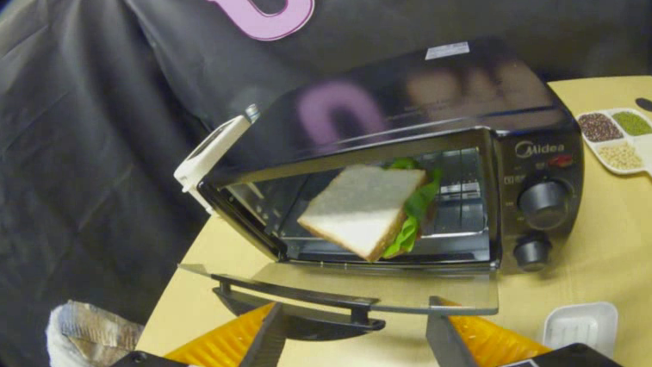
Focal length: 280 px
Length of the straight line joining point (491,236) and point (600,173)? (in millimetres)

226 millimetres

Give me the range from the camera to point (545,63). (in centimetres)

40.0 centimetres

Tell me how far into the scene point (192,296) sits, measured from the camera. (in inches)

18.3 inches

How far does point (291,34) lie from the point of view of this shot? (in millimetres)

600 millimetres

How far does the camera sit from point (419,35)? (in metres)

0.496 metres

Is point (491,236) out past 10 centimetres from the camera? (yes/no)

Yes

